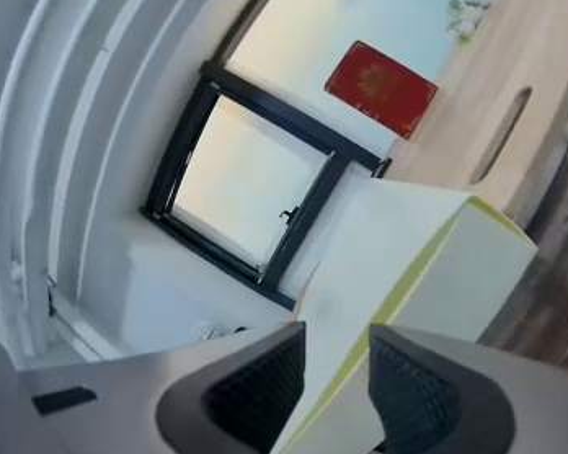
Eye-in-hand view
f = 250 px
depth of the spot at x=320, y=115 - 114.2 cm
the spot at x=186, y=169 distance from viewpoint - 137.9 cm
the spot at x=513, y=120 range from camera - 16.4 cm
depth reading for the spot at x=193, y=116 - 126.7 cm
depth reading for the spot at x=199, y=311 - 120.5 cm
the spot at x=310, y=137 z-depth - 116.3 cm
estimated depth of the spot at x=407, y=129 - 55.1 cm
